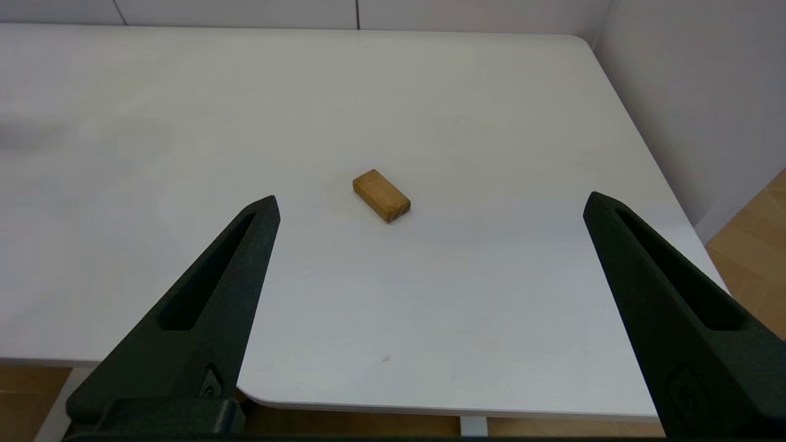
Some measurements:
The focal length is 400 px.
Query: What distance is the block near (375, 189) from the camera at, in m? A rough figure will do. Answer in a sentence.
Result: The distance from the camera to the block near (375, 189) is 0.40 metres.
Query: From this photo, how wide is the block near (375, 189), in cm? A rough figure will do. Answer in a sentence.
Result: To grasp the block near (375, 189), the gripper must open about 3 centimetres.
